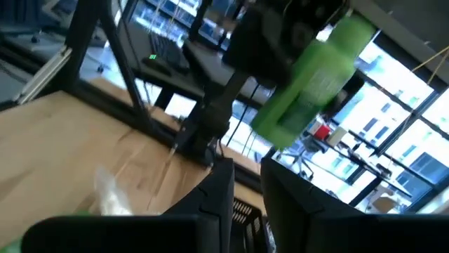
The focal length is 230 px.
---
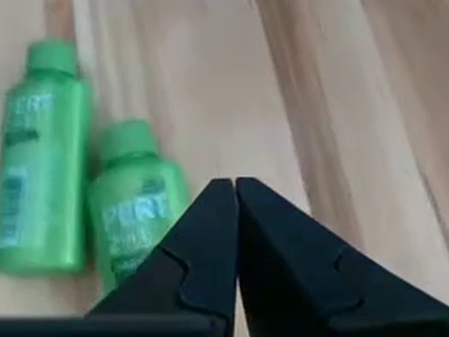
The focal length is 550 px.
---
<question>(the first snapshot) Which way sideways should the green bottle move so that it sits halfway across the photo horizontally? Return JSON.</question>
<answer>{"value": "left"}</answer>
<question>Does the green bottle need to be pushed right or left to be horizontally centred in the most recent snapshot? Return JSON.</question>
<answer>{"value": "right"}</answer>
